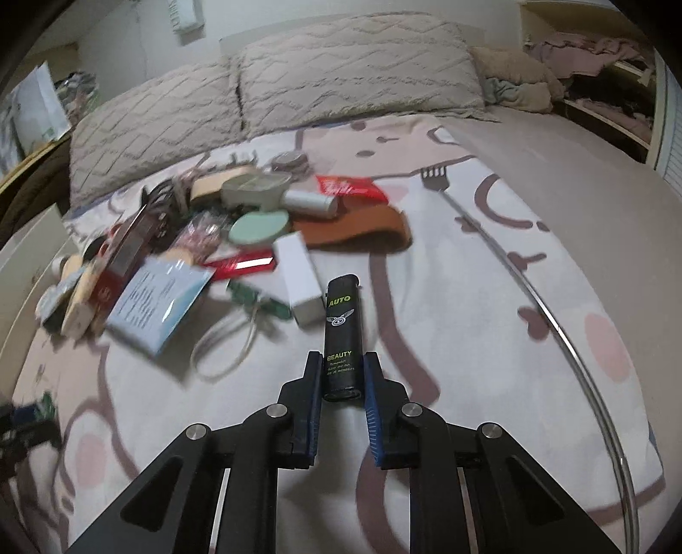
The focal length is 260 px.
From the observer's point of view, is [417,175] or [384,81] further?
[384,81]

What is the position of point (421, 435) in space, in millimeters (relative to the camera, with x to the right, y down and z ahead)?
(23, 44, 62)

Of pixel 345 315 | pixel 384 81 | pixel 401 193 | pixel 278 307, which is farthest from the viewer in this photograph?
pixel 384 81

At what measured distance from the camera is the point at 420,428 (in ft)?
0.215

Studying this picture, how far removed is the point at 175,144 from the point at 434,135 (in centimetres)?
60.4

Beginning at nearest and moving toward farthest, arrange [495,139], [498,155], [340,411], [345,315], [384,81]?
1. [340,411]
2. [345,315]
3. [498,155]
4. [495,139]
5. [384,81]

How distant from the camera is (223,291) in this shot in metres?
0.175

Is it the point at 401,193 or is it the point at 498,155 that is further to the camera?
the point at 498,155

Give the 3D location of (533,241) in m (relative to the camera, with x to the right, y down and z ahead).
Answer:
(0.139, -0.028, 0.154)

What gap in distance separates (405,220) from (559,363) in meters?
0.146

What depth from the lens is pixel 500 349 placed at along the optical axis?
4.33 inches

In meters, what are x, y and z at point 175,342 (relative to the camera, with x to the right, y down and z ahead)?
(-0.109, 0.042, 0.145)

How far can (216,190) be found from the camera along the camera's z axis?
240mm

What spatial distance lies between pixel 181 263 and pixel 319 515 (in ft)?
0.564

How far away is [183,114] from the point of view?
0.514 m

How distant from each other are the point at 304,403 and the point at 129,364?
0.486ft

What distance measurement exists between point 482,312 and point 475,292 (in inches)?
0.59

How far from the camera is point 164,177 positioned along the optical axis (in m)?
0.379

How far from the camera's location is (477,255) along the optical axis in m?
0.161

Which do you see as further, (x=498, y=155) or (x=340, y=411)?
(x=498, y=155)

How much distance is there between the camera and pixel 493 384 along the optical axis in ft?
0.325

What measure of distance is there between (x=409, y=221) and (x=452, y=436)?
0.165 m

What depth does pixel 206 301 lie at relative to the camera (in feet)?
0.556
